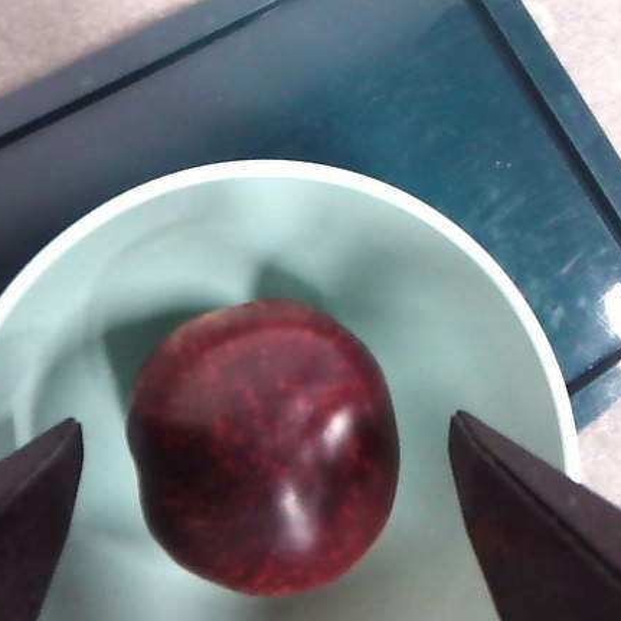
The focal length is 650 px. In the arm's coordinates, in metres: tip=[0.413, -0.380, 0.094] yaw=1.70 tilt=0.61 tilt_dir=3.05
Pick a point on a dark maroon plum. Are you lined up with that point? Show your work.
Dark maroon plum: pixel (265, 444)
Going straight down, the gripper lands at: (274, 433)
Gap right in the picture ≈ -0.003 m
Gap up in the picture ≈ -0.002 m
Picture right, in the arm's axes = (cos(yaw), sin(yaw)) = (cos(1.70), sin(1.70)) = (-0.129, 0.992)
Picture up, in the arm's axes = (-sin(yaw), cos(yaw)) = (-0.992, -0.129)
Move = gap right · picture right + gap up · picture up = -0.003 · (-0.129, 0.992) + (-0.002) · (-0.992, -0.129) = (0.002, -0.003) m
Target = tip + move = (0.413, -0.380) + (0.002, -0.003) = (0.415, -0.383) m
Length of the move = √(0.002² + (-0.003)²) = 0.004 m
Lined up (within 0.02 m)? 0.004 < 0.02, so yes
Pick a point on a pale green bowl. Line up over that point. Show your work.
Pale green bowl: pixel (474, 306)
Going straight down, the gripper lands at: (274, 433)
Gap right in the picture ≈ 0.050 m
Gap up in the picture ≈ 0.029 m
Picture right, in the arm's axes = (cos(yaw), sin(yaw)) = (cos(1.70), sin(1.70)) = (-0.129, 0.992)
Picture up, in the arm's axes = (-sin(yaw), cos(yaw)) = (-0.992, -0.129)
Move = gap right · picture right + gap up · picture up = 0.050 · (-0.129, 0.992) + 0.029 · (-0.992, -0.129) = (-0.035, 0.046) m
Target = tip + move = (0.413, -0.380) + (-0.035, 0.046) = (0.378, -0.334) m
Length of the move = √((-0.035)² + 0.046²) = 0.058 m
Lined up before moving (within 0.02 m)? 0.058 ≥ 0.02, so no
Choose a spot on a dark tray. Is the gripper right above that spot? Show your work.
Dark tray: pixel (373, 103)
Going straight down, the gripper lands at: (274, 433)
Gap right in the picture ≈ 0.039 m
Gap up in the picture ≈ 0.098 m
Picture right, in the arm's axes = (cos(yaw), sin(yaw)) = (cos(1.70), sin(1.70)) = (-0.129, 0.992)
Picture up, in the arm's axes = (-sin(yaw), cos(yaw)) = (-0.992, -0.129)
Move = gap right · picture right + gap up · picture up = 0.039 · (-0.129, 0.992) + 0.098 · (-0.992, -0.129) = (-0.102, 0.026) m
Target = tip + move = (0.413, -0.380) + (-0.102, 0.026) = (0.311, -0.354) m
Length of the move = √((-0.102)² + 0.026²) = 0.105 m
Lined up (within 0.02 m)? 0.105 ≥ 0.02, so no
